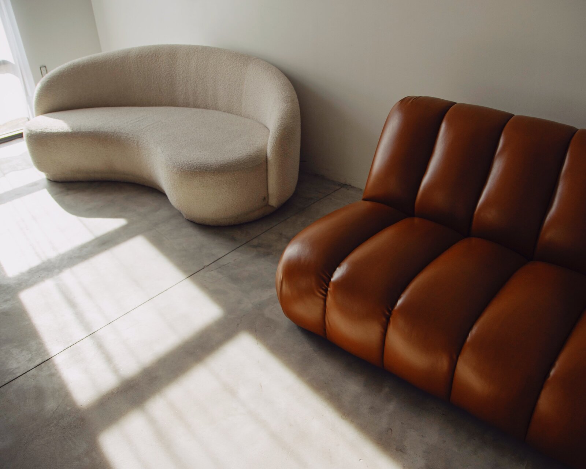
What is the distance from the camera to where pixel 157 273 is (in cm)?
221

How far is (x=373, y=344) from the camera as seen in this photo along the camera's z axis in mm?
1573

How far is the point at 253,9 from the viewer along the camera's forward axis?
2926 mm

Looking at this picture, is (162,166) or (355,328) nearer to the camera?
(355,328)

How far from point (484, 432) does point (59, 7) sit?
14.1 ft

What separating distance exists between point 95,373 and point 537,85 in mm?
2169

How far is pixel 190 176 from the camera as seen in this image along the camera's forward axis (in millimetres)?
2373

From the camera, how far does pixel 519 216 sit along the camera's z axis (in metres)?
1.71

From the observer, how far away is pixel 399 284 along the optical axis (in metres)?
1.56

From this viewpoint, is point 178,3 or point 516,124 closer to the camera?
point 516,124

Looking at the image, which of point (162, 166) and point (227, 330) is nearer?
point (227, 330)

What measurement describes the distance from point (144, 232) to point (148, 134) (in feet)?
2.02

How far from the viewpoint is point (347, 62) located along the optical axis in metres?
2.64

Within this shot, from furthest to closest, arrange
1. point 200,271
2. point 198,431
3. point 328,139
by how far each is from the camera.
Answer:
point 328,139 > point 200,271 > point 198,431

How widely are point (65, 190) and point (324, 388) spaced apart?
7.16ft

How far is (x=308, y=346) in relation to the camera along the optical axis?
1.81 meters

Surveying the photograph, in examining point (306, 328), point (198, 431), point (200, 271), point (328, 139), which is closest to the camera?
point (198, 431)

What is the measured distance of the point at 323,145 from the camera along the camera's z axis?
298 centimetres

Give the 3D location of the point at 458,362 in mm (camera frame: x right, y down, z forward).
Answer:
(492, 382, 1394)

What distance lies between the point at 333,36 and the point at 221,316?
5.54 ft

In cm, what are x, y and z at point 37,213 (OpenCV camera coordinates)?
(-147, -12, 269)

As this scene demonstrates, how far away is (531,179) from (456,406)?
0.85 metres

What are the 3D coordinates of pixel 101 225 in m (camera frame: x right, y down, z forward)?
(-1.05, -0.05, 2.57)
